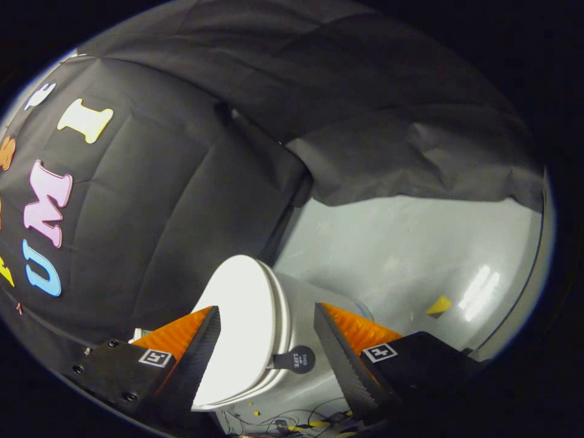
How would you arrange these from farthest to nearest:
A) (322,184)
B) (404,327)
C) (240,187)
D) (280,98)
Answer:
(322,184) → (240,187) → (280,98) → (404,327)

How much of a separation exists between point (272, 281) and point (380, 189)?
1.751 ft

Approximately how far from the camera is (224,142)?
63.6cm

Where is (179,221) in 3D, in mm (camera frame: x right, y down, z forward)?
(-404, 5, 636)

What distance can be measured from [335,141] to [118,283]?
3.482ft

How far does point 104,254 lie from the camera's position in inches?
19.96

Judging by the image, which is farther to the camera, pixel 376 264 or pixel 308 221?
pixel 308 221

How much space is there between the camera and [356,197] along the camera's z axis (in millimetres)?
737

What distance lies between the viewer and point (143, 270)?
1.999 ft

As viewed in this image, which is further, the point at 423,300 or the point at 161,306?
the point at 161,306

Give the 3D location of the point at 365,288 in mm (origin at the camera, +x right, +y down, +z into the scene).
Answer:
(228, 234, 537)

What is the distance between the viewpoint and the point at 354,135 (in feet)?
1.75

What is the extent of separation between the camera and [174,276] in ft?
2.24

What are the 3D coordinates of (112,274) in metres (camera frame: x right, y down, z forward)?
(-0.734, 0.259, 0.540)

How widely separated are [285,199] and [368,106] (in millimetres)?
551

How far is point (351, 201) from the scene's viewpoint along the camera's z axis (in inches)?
30.18

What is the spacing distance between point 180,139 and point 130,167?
21.0 centimetres

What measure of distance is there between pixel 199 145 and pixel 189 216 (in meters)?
0.29

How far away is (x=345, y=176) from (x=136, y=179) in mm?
746

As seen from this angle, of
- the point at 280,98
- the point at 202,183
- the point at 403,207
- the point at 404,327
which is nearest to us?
the point at 404,327

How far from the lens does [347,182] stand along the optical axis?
73.1cm

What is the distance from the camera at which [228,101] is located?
22.01 inches
